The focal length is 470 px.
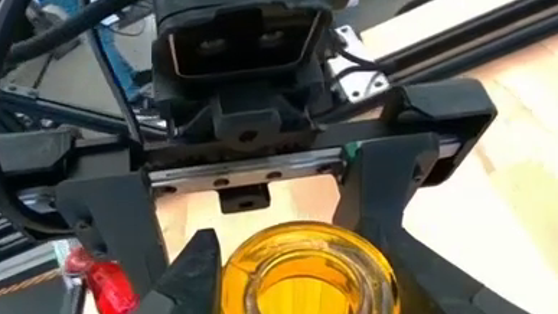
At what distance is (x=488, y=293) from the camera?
75 millimetres

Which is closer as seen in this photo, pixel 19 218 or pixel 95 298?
pixel 19 218

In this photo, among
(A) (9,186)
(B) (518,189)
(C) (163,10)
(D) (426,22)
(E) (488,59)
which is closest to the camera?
(C) (163,10)

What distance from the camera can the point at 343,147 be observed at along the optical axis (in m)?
0.178

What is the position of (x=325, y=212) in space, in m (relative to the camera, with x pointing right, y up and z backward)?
(0.049, -0.061, -0.510)

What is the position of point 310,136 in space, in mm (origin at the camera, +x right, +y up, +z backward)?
(11, 8, -176)

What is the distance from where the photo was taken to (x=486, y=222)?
16.82 inches

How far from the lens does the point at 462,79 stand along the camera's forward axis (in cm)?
18.4

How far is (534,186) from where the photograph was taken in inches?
17.09

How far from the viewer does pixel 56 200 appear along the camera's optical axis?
153 mm

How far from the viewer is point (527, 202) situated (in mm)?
426

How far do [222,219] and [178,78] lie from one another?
42.2 cm

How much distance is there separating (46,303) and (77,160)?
1989 millimetres

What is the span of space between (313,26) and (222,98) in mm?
40

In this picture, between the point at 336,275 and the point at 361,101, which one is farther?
the point at 361,101

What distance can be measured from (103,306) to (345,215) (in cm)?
37.7

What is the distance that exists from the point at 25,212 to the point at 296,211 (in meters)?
0.387

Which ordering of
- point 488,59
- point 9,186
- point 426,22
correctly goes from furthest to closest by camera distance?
point 426,22, point 488,59, point 9,186

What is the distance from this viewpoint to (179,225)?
58.8cm

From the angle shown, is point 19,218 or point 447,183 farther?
point 447,183

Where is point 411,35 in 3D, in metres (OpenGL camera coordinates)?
(0.184, 0.170, -0.672)

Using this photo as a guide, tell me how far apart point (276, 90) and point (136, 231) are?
69mm

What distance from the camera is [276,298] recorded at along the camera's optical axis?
3.45 inches
